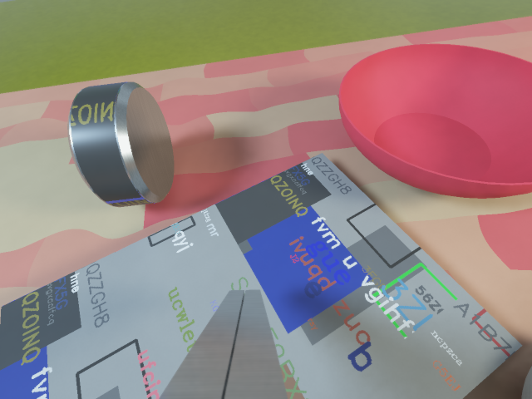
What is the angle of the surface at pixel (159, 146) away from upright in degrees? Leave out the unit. 0
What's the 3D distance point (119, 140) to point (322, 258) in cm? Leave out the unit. 13.7
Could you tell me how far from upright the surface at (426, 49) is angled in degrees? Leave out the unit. 7
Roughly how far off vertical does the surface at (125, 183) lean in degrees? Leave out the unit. 9
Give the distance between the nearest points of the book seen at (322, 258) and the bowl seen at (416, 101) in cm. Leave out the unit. 1.9
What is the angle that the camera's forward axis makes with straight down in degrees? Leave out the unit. 37
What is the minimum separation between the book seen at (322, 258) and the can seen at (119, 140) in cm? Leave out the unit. 2.1
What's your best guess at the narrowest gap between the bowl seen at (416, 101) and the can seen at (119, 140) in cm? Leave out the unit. 13.7
